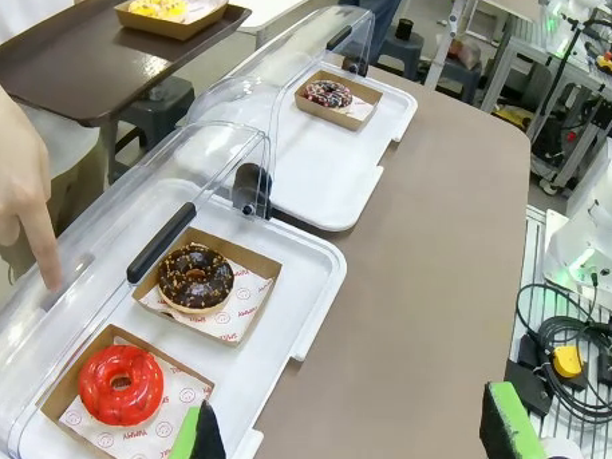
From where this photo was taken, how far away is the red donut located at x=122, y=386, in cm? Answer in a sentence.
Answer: The red donut located at x=122, y=386 has a depth from the camera of 47.6 centimetres.
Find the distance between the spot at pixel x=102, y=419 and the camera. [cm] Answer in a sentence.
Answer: Looking through the camera, the spot at pixel x=102, y=419 is about 43.5 centimetres away.
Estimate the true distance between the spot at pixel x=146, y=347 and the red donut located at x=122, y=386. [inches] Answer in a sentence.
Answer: The spot at pixel x=146, y=347 and the red donut located at x=122, y=386 are 2.1 inches apart.
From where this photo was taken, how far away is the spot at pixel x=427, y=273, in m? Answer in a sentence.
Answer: In camera coordinates, the spot at pixel x=427, y=273 has a depth of 0.690 metres.
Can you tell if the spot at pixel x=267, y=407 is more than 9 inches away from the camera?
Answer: Yep
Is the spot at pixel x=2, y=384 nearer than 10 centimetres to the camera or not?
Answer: Nope
